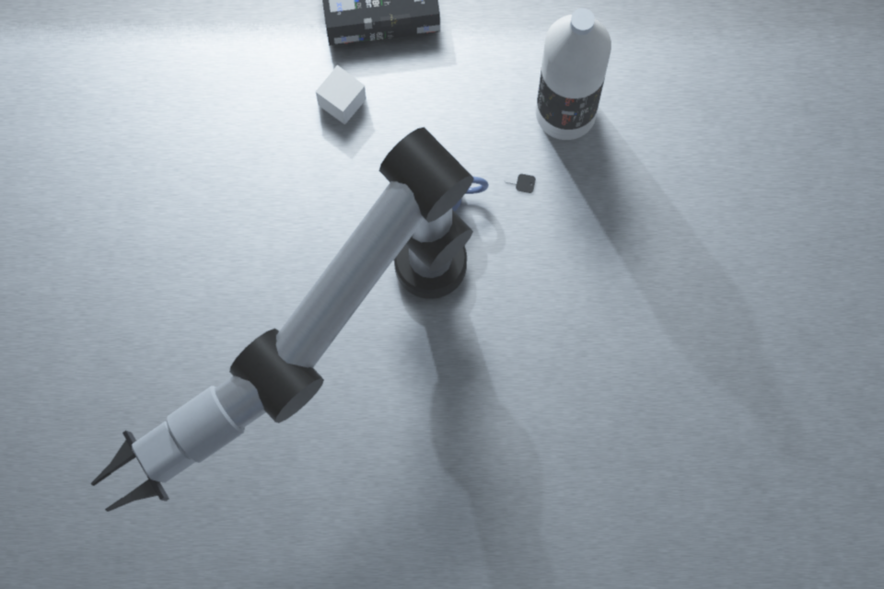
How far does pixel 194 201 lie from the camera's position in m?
2.448

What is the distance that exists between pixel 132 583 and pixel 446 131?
76.9 cm

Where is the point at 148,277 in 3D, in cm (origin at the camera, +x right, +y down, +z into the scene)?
(-41.1, -2.4, 241.7)

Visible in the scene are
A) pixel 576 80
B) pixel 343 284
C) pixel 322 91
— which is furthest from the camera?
pixel 322 91

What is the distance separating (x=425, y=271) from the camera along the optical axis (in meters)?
2.356

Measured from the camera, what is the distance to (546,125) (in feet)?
8.044

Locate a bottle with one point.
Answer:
[572, 75]

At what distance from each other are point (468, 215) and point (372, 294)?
178 millimetres

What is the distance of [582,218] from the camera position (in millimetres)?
2441

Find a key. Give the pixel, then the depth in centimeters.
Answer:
[523, 182], 245.2 centimeters

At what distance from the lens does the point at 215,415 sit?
2.047 metres

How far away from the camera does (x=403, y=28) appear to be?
249.0 cm

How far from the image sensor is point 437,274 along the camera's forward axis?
237.3 centimetres

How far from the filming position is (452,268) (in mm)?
2384

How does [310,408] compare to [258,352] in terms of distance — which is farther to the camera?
[310,408]

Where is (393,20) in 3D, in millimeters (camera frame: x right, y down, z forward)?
(-69, -391, 2462)

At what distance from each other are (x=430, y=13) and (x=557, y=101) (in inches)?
9.82

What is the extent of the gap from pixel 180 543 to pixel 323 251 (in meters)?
0.450
